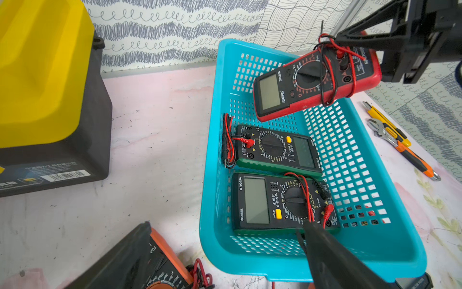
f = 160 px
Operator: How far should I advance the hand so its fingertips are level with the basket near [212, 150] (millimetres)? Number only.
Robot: 100
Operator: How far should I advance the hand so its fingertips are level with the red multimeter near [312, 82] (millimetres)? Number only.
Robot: 210
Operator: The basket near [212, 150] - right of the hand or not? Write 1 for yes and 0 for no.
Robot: 0
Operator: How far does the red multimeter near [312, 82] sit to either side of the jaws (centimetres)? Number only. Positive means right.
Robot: 13.6
